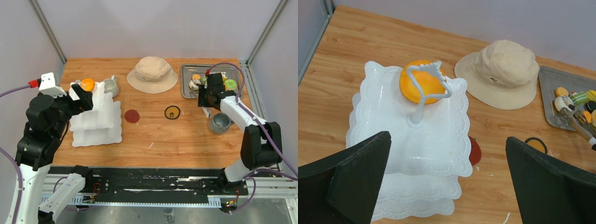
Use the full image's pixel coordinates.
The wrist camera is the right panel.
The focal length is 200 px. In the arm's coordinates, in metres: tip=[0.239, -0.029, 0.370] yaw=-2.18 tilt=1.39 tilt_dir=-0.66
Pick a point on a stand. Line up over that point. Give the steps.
Stand: pixel (387, 107)
Where the gripper would land: (426, 171)
Gap right in the image ≈ -0.056 m
Gap up in the image ≈ 0.075 m
Image right, in the arm's axes = (cos(yaw), sin(yaw)) = (cos(-2.18), sin(-2.18)) = (-0.572, -0.820)
Image up, in the arm's axes = (-sin(yaw), cos(yaw)) = (0.820, -0.572)
Move = gap right * image right + gap up * image up = -0.056 * (-0.572, -0.820) + 0.075 * (0.820, -0.572) = (0.094, 0.003) m
New position = tip + move = (0.239, -0.029) + (0.094, 0.003) = (0.333, -0.026) m
Distance to move = sqrt(0.094^2 + 0.003^2) = 0.094 m
Lined up before moving (within 0.02 m)? 0.094 >= 0.02, so no
